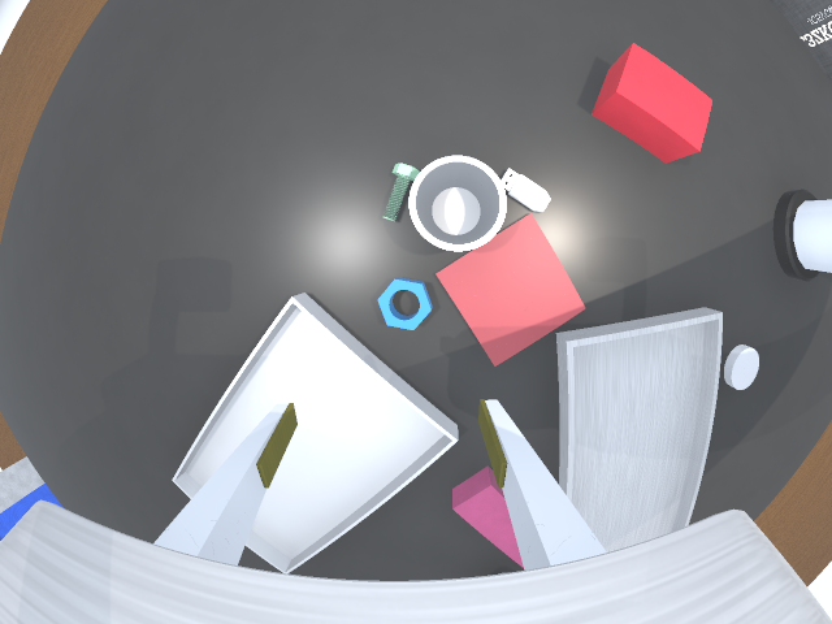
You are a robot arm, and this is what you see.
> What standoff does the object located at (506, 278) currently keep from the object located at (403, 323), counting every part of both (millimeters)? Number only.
10
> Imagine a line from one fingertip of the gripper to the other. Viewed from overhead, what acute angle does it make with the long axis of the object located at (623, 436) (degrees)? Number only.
83
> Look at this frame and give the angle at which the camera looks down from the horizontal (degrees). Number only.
79
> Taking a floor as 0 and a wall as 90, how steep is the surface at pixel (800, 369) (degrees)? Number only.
0
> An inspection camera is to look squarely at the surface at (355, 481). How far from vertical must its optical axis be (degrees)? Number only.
0
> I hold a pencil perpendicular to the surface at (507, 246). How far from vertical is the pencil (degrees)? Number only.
0
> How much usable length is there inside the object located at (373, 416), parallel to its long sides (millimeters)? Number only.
250
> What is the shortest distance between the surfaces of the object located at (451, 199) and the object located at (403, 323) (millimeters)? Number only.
30
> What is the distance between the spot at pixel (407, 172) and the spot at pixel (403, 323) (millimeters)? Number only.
102
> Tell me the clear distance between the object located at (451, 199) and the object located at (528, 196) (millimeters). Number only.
12
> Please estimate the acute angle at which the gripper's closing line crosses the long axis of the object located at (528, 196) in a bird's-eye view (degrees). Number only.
33
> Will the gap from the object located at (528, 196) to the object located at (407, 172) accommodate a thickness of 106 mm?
Nope
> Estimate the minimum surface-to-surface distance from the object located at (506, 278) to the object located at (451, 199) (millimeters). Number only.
7
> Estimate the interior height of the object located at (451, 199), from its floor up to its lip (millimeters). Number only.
46
